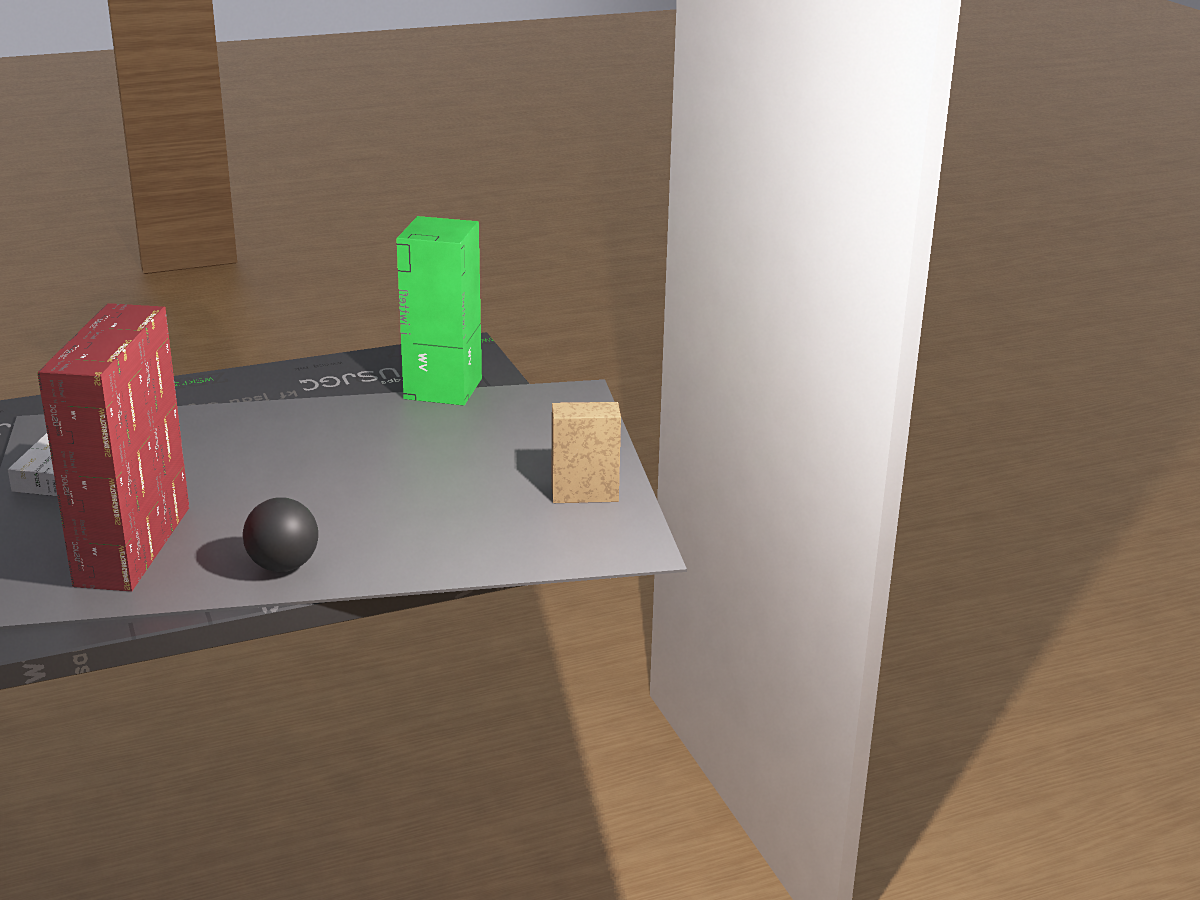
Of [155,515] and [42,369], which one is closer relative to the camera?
[42,369]

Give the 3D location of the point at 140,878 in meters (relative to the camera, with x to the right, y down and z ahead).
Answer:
(-0.566, 0.527, 1.941)

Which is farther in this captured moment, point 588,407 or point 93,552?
point 588,407

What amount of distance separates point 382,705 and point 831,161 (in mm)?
1099

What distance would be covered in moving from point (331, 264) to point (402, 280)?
217.9 centimetres

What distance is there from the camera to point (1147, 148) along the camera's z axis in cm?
475.4

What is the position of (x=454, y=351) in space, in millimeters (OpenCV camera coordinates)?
(-157, -106, 1698)

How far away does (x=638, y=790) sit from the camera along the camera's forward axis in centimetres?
210.3

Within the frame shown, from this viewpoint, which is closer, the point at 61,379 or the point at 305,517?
the point at 61,379

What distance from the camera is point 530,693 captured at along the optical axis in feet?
7.51

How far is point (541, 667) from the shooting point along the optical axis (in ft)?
7.70

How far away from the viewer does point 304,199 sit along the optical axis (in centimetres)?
420.8

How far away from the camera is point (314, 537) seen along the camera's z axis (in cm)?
140.3

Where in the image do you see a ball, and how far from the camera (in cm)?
(280, 534), 138.0 cm

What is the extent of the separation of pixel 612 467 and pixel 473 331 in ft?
0.96

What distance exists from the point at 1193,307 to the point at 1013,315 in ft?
1.43

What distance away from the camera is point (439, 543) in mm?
1469

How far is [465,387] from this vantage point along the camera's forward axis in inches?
67.76
